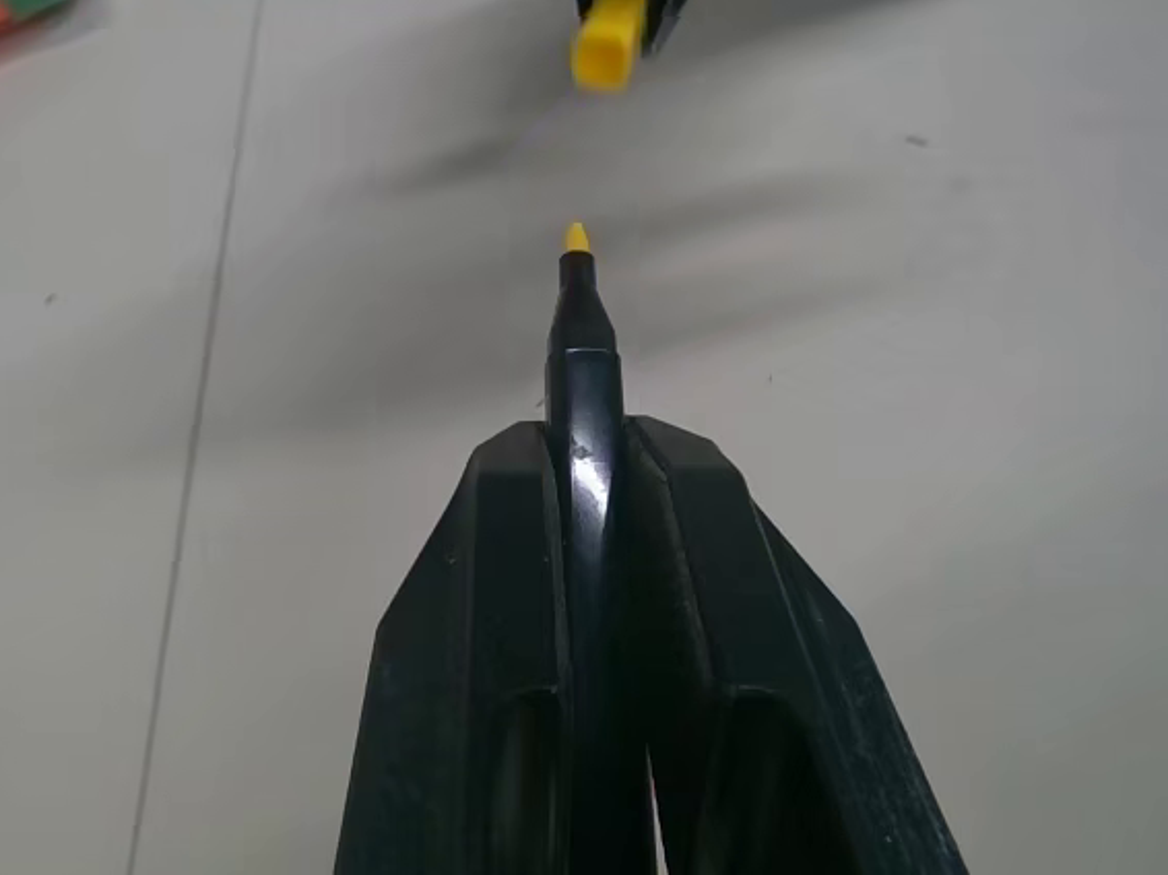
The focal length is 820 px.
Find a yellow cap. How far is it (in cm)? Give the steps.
Location: (605, 48)
Opposite edges: (582, 25), (640, 38)
Size in pixels = √((640 - 582)² + (38 - 25)²) = 59 px
Real size ≈ 1.1 cm
Depth = focal length × real size / size in pixels = 820 × 1.1 / 59 = 15.3 cm
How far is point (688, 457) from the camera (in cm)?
7.9
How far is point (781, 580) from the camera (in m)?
0.066
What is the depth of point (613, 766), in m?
0.071
